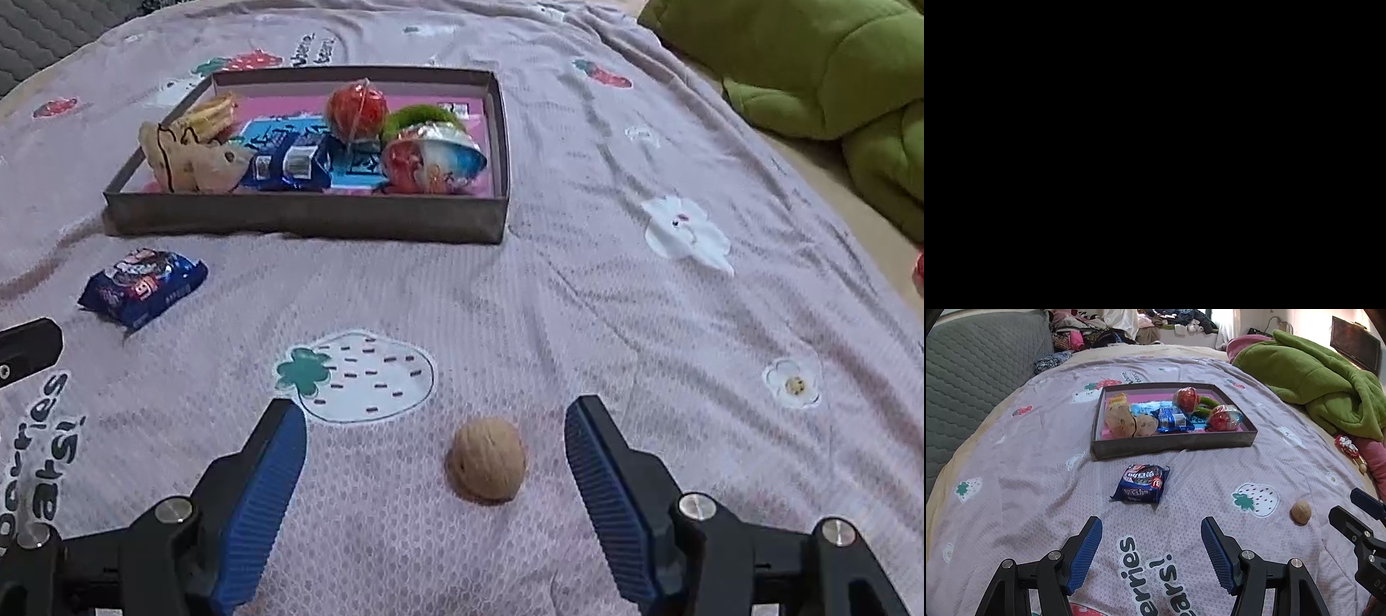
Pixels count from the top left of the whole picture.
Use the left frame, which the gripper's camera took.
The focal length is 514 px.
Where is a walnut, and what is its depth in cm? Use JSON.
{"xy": [486, 459], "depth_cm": 18.9}
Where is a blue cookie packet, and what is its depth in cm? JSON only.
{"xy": [144, 286], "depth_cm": 26.1}
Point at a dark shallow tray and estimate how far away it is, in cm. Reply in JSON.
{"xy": [311, 217], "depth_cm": 33.2}
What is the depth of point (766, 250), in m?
0.326
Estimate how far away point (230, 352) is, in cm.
24.9
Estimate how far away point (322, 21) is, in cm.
71.7
